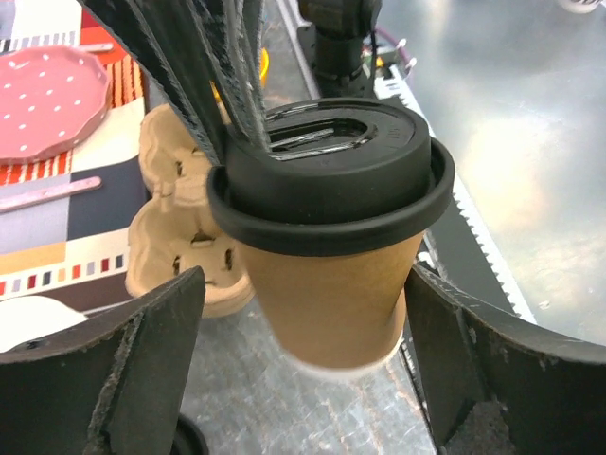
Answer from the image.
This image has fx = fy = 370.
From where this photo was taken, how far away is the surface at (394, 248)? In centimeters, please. around 10.9 cm
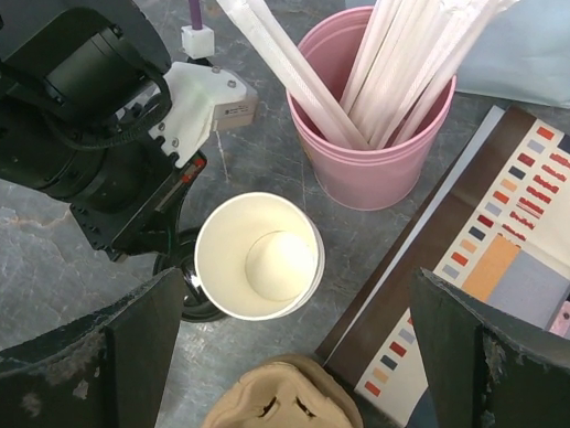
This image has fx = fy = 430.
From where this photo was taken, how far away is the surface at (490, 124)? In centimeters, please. around 39.9 cm
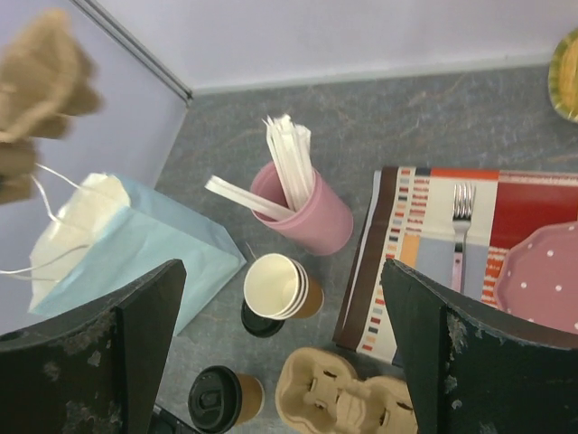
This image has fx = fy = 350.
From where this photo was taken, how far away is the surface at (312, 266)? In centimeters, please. around 60.2 cm
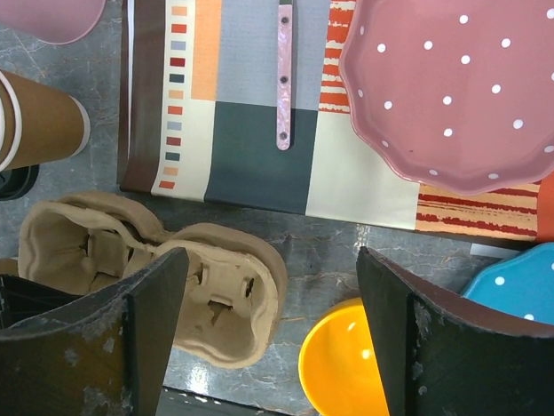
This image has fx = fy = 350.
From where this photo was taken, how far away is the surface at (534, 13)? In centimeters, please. around 25.1 cm
